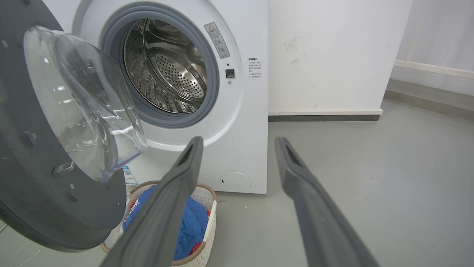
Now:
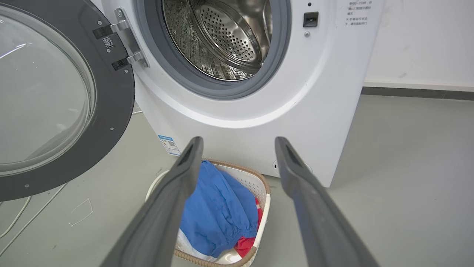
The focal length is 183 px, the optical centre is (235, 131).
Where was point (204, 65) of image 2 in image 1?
[159, 101]
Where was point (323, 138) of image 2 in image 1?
[252, 153]
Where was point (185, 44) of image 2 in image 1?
[141, 84]
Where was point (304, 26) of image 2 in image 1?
[227, 77]
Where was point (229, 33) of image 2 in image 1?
[180, 75]
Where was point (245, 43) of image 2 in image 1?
[194, 83]
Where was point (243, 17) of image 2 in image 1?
[191, 64]
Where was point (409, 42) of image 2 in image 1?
[315, 82]
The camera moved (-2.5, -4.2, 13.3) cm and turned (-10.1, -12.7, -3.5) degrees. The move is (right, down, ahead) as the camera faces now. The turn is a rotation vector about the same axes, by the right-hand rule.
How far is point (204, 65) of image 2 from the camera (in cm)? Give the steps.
Same point in image 1: (159, 101)
Lens distortion: small
With the camera's turn undone = (159, 101) rotated by (10.1, 12.7, 3.5) degrees = (204, 66)
Disparity in y = 66 − 65 = 1 px, too small to triangulate
Estimated depth ≈ 58.1 cm
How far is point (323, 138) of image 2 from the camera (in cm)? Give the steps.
Same point in image 1: (252, 153)
Lens distortion: small
With the camera's turn undone = (252, 153) rotated by (10.1, 12.7, 3.5) degrees = (294, 123)
Disparity in x = 294 − 323 = -29 px
Pixels from centre = 294 − 235 = 59 px
Depth = (focal length × move right − pixels from centre × move ahead) / disparity = (183 × (-2.5) − 59 × 13.3) / (-29) = (-457.5 − 784.7) / (-29) = -1242.2 / (-29) = 42.8 cm
